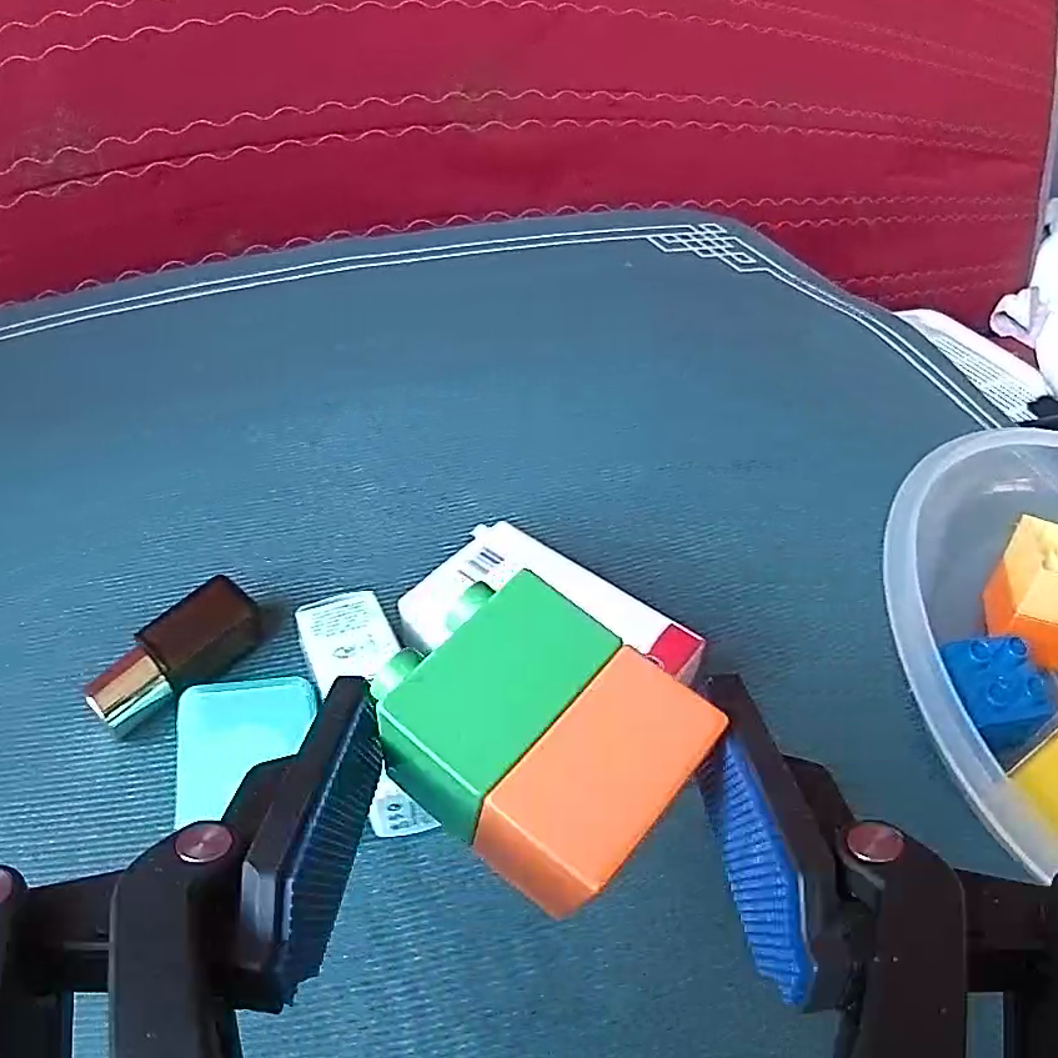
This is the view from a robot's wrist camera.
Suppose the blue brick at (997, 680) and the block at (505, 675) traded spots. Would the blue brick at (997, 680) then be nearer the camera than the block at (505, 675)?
Yes.
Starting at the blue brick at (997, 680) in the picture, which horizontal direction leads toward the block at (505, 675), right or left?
Left.
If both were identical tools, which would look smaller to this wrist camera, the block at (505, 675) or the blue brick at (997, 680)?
The blue brick.
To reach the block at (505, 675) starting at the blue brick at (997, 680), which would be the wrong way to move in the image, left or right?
Right.
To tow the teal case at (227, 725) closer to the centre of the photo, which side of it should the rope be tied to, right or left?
Right.
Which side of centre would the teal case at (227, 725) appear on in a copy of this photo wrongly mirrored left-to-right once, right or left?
Right.
